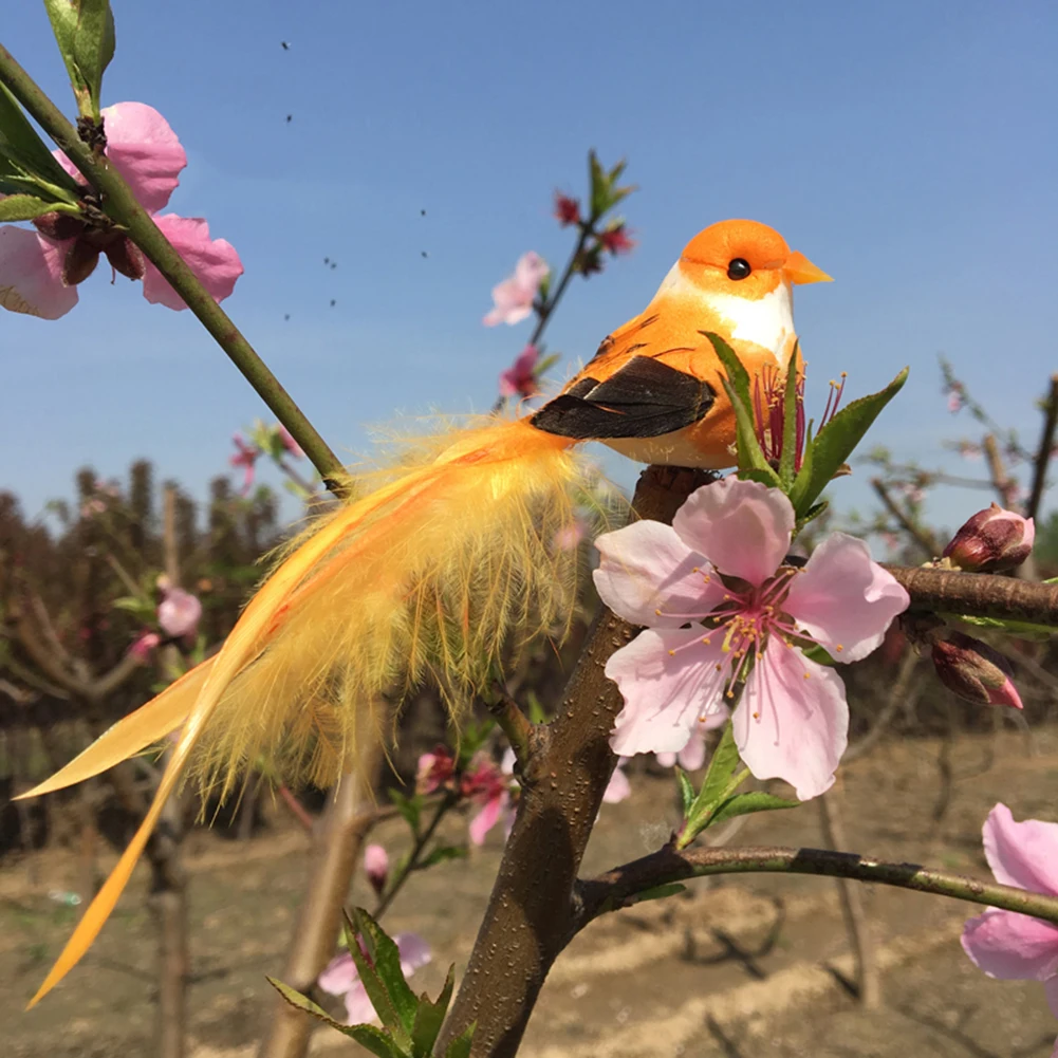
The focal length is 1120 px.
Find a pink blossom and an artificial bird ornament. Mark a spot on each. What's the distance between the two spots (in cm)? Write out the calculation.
Pink blossom: pixel (741, 630), depth ≈ 14.9 cm
Artificial bird ornament: pixel (449, 551), depth ≈ 14.7 cm
Difference in the image plane ≈ 4.0 cm
Depth difference = 14.9 - 14.7 = 0.2 cm
Straight-line distance = √(difference in the image plane² + depth difference²) = √(4.0² + 0.2²) = 4.0 cm
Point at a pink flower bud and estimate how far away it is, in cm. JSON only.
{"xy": [991, 542], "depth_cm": 15.4}
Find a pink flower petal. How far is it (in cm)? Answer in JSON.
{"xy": [793, 722], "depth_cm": 14.3}
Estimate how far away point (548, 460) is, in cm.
15.6
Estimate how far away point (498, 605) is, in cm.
15.7
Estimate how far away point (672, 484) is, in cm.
16.1
